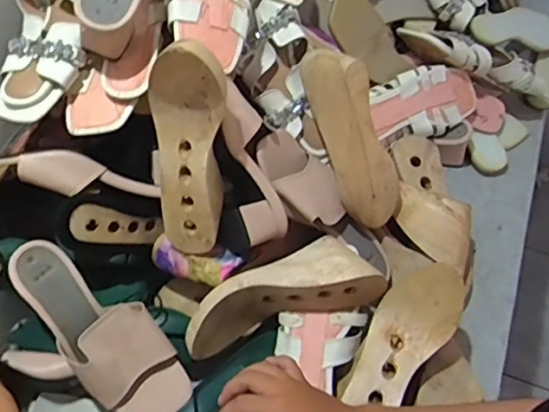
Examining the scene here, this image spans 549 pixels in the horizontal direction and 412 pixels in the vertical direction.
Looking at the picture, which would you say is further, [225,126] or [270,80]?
[270,80]

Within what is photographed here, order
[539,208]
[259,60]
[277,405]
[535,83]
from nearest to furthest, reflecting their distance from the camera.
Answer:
[277,405] < [259,60] < [535,83] < [539,208]

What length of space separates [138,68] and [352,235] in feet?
1.053

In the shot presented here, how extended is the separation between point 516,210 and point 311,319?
0.371 m

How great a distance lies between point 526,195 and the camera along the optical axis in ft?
2.627

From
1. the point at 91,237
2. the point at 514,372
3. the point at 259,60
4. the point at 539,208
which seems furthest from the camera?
the point at 539,208

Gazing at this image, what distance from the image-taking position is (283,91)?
69.1 cm

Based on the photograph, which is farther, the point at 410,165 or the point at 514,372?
the point at 514,372

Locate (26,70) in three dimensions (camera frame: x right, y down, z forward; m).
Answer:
(-0.266, -0.145, 0.584)

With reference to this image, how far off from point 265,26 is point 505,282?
44.9cm

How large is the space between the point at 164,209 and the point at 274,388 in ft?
0.753

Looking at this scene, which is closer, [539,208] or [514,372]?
[514,372]

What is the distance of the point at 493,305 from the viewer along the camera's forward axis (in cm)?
69.6

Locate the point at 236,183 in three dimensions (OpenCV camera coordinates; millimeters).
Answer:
(-45, -27, 651)

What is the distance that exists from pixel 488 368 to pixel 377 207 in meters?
0.241

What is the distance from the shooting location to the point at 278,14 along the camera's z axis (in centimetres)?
66.1

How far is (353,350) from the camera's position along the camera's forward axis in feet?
2.031

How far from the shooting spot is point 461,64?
0.784m

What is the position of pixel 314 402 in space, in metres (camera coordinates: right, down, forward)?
(0.037, 0.180, 0.500)

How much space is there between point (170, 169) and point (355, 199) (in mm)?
221

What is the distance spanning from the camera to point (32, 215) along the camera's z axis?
0.691m

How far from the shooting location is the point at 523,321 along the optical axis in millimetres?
1403

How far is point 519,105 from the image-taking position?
34.51 inches
